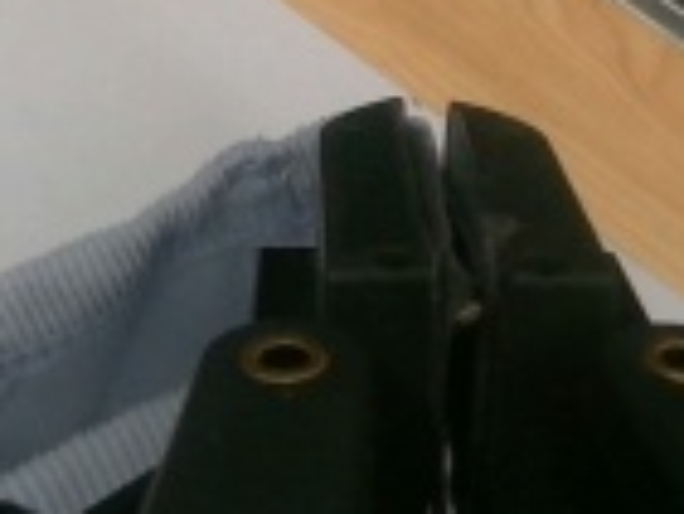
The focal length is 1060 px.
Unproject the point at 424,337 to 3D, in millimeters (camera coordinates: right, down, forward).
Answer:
(6, 6, 82)

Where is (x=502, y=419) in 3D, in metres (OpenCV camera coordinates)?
(0.012, 0.012, 0.082)

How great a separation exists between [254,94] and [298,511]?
0.245m

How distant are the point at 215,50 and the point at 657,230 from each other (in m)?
0.144

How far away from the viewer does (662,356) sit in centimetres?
7.5

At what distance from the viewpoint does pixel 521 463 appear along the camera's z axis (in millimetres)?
83

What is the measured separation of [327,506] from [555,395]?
0.086 ft

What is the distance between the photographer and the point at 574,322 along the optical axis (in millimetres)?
80

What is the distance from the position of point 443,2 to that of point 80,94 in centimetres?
13.2

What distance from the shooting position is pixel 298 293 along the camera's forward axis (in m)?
0.094

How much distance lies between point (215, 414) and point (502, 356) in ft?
0.077

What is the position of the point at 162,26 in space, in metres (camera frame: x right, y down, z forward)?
(-0.053, -0.068, 0.303)

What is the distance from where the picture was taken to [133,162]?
28.0 centimetres

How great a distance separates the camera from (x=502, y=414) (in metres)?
0.082

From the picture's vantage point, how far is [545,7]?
1.179 feet

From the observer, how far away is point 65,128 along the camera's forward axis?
0.282 meters

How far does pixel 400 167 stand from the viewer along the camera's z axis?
0.099 metres
